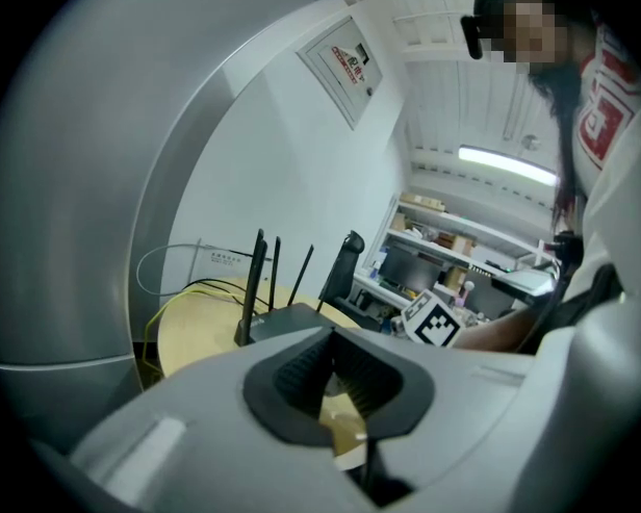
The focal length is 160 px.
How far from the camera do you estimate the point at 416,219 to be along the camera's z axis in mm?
1993

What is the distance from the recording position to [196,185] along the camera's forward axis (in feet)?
1.181

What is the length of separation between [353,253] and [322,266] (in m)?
0.479

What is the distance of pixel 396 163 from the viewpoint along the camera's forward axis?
1.646 metres

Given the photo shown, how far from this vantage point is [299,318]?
0.385 m

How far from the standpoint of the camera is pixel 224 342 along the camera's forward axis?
0.252 metres

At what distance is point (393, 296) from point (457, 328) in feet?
4.709

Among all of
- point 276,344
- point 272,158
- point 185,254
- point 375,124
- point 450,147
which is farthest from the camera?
point 450,147

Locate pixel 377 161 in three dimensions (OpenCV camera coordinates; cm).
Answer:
(37.9, -63.5, 91.7)

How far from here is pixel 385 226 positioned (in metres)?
1.896

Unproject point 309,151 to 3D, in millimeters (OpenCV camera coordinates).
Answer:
(-46, -431, 568)

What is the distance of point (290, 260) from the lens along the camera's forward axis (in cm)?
74.6

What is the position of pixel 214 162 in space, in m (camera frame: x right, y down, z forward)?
(-0.311, -0.272, 0.368)

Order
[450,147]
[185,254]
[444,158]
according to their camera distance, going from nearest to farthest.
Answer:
[185,254] < [450,147] < [444,158]

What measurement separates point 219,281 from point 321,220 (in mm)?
539

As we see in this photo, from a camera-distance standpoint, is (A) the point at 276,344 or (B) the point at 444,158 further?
(B) the point at 444,158

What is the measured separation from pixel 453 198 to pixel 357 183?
2121mm

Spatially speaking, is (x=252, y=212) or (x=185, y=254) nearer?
(x=185, y=254)

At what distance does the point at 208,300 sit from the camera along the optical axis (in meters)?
0.337

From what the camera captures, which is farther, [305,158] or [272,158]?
[305,158]

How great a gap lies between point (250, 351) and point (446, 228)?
2490 mm

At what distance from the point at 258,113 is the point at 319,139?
282mm

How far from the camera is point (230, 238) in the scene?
1.643 feet
